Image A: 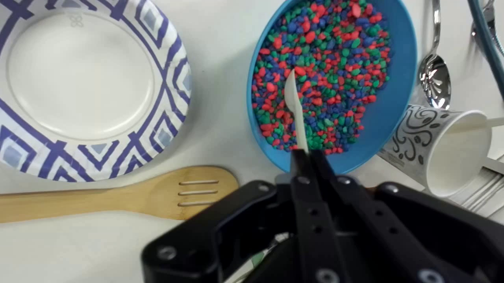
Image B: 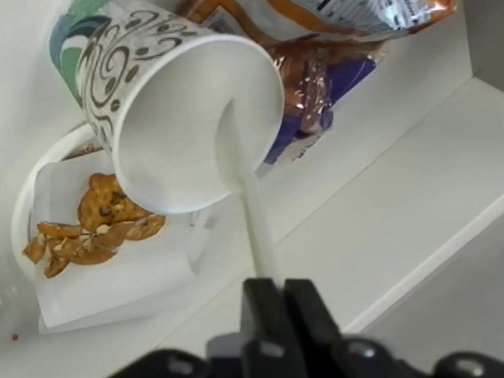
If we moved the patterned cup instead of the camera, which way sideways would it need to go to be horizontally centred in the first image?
left
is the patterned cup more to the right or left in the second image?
left
